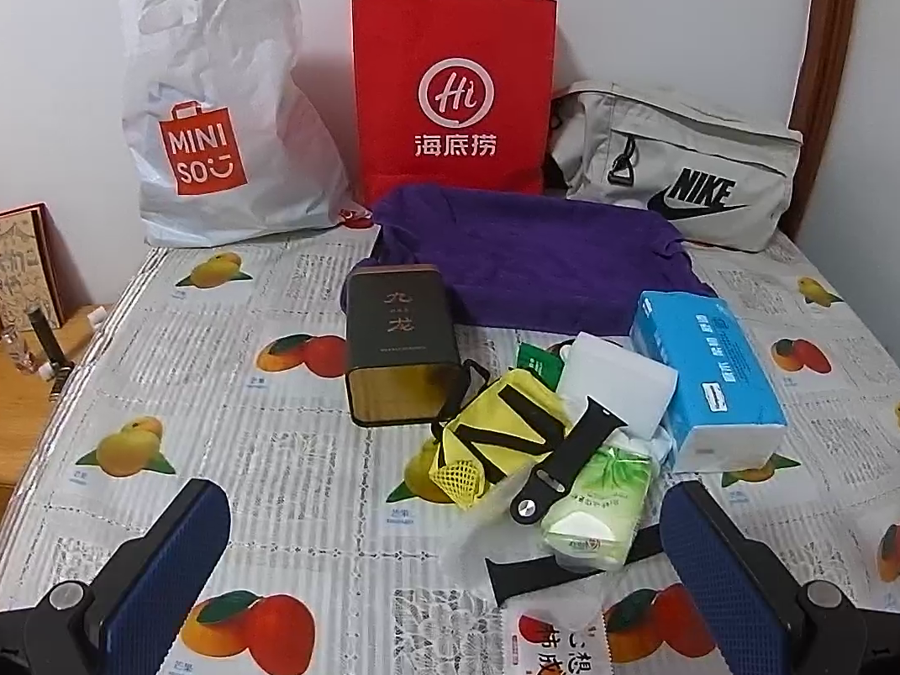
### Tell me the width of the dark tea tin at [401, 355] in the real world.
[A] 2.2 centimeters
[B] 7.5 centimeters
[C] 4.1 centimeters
[B] 7.5 centimeters

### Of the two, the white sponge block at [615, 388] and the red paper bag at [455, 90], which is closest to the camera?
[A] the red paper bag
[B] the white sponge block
[B] the white sponge block

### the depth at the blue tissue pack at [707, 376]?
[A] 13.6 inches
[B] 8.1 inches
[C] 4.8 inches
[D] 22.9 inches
[A] 13.6 inches

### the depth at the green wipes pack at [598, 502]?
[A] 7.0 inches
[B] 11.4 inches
[B] 11.4 inches

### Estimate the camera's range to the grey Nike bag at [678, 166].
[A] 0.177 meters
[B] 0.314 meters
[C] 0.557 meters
[C] 0.557 meters

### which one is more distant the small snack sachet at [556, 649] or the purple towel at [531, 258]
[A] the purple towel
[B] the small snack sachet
[A] the purple towel

